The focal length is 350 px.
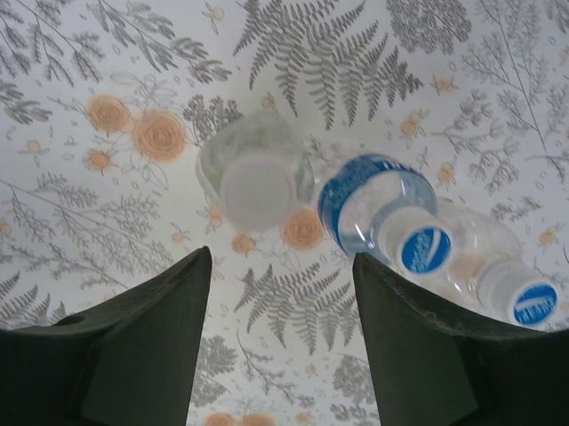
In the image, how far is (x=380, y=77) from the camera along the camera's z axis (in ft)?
0.953

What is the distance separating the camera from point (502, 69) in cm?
30.0

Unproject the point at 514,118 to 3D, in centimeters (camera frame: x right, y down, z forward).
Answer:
(20.7, -8.5, 31.5)

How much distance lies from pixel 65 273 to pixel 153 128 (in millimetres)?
155

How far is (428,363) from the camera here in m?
0.071

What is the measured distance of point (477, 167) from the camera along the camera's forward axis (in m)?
0.324

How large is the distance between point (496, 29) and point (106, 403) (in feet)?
1.183

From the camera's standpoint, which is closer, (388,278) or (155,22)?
(388,278)

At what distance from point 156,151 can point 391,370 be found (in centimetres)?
25.3

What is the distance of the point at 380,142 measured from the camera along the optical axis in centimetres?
30.7

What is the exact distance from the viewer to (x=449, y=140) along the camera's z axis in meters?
0.313

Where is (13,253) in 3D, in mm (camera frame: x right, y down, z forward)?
(-235, 36, 299)

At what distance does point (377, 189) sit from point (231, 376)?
275 mm

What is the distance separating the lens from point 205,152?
29.2 cm

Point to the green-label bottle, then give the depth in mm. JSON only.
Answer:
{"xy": [267, 133], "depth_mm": 293}

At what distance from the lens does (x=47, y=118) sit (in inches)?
10.65

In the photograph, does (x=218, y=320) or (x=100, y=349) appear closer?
(x=100, y=349)

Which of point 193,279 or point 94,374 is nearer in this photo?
point 94,374
